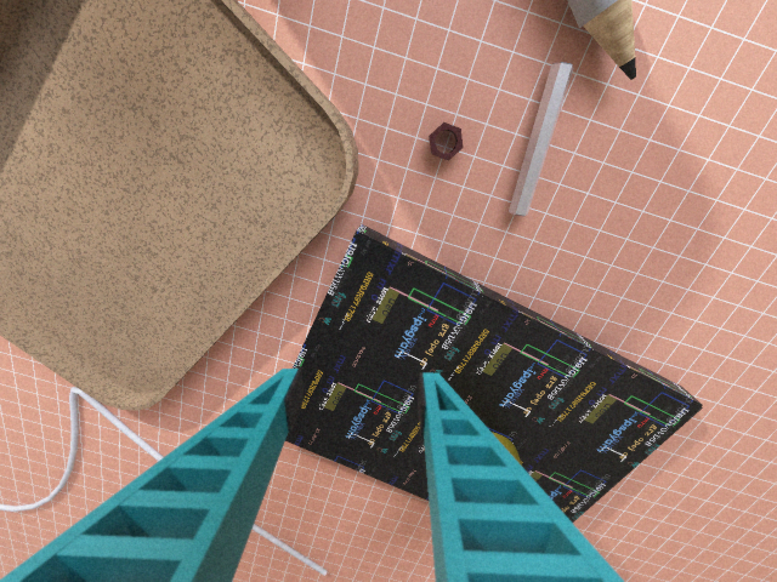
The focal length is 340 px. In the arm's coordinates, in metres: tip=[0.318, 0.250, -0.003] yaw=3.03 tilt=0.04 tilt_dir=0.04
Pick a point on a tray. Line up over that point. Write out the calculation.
Tray: at (152, 183)
Spot straight below the gripper: (379, 304)
Offset right in the image ≈ -0.107 m
Offset up in the image ≈ 0.051 m
Image right, in the arm's axes = (cos(yaw), sin(yaw)) = (cos(3.03), sin(3.03)) = (-0.994, 0.111)
Image up, in the arm's axes = (-sin(yaw), cos(yaw)) = (-0.111, -0.994)
Move = offset right × image right + offset up × image up = -0.107 × (-0.994, 0.111) + 0.051 × (-0.111, -0.994) = (0.101, -0.063) m
New position = tip + move = (0.318, 0.250) + (0.101, -0.063) = (0.419, 0.187) m
Length of the move = √(0.101² + (-0.063)²) = 0.119 m
Already lined up (within 0.02 m)? 0.119 ≥ 0.02, so no
